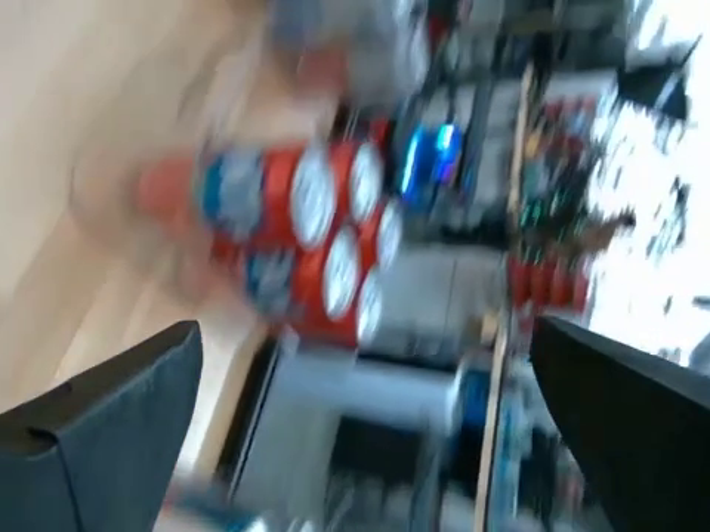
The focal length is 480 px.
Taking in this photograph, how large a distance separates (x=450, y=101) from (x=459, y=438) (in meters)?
2.47

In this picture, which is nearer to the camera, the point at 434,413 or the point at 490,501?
the point at 434,413

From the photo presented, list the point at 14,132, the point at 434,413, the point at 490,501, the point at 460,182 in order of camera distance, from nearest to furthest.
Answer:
the point at 14,132, the point at 434,413, the point at 490,501, the point at 460,182

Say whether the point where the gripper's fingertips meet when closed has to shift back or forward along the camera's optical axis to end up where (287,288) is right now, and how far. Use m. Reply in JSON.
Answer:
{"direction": "forward", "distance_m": 0.219}

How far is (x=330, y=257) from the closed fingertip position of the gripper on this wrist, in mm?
222

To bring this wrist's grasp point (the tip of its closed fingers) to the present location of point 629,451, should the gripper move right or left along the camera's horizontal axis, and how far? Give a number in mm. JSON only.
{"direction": "right", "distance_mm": 43}

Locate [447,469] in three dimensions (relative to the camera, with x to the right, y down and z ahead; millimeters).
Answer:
(588, 1308, 3145)

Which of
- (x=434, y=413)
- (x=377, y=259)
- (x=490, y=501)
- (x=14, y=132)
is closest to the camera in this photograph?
(x=14, y=132)

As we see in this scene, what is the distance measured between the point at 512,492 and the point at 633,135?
265.7cm

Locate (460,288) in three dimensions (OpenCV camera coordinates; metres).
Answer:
(0.831, 0.182, 3.910)

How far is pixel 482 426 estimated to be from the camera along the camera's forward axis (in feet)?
10.36

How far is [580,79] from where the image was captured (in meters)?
3.58

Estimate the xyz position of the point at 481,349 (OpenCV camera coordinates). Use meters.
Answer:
(0.867, 0.578, 3.411)

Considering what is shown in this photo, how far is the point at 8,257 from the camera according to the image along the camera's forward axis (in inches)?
9.42

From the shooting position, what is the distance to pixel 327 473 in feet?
9.01

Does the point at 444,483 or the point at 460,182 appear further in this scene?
the point at 460,182

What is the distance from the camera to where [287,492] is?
7.511 ft

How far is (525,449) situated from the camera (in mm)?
3086

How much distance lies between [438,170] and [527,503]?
2197 mm

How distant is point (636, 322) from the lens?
145.68 inches

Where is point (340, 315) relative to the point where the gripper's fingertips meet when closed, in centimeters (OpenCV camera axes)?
(-1.3, 1.8, 24.5)

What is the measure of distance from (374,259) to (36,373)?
0.25 m

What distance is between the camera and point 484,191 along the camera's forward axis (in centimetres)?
375.1

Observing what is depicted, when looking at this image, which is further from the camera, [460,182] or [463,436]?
[460,182]

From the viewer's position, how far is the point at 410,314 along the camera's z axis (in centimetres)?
387.7

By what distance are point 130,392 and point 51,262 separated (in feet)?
0.78

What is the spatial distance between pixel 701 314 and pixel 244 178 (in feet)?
13.61
